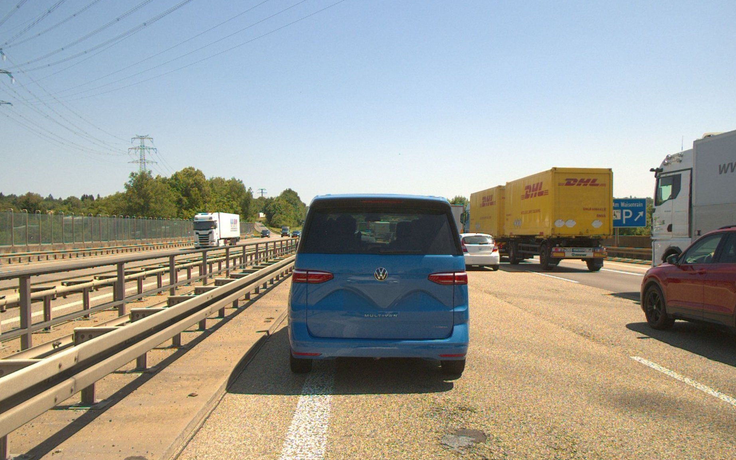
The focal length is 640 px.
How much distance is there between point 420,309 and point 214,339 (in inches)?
136

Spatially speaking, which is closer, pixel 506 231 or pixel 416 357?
pixel 416 357

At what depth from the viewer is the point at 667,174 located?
16793mm

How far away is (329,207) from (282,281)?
12.4 meters

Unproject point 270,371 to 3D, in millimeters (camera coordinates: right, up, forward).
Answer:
(-930, -1284, 6148)

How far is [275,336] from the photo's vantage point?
9.27 m

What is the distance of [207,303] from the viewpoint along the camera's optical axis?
7.65m

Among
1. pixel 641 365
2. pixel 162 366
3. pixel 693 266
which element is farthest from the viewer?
pixel 693 266

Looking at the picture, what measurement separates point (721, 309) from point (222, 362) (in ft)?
21.6

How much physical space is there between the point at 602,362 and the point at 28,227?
48425 mm

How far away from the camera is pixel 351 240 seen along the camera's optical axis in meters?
6.35

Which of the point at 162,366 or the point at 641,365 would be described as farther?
the point at 641,365

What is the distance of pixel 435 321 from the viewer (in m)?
6.23

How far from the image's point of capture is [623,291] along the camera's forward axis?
17192 mm

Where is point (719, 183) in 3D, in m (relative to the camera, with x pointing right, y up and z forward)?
(7.82, 0.98, 14.31)

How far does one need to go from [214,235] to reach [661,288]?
67.1 m

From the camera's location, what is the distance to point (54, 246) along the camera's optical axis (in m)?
51.2

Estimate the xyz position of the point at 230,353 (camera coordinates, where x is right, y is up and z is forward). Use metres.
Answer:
(-1.64, -1.39, 7.67)

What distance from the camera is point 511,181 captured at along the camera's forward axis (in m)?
32.5

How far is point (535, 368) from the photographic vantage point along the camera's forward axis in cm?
727

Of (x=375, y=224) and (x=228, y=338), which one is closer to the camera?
(x=375, y=224)

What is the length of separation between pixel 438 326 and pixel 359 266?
0.94 meters

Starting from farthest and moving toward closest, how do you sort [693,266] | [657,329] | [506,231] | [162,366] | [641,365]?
1. [506,231]
2. [657,329]
3. [693,266]
4. [641,365]
5. [162,366]
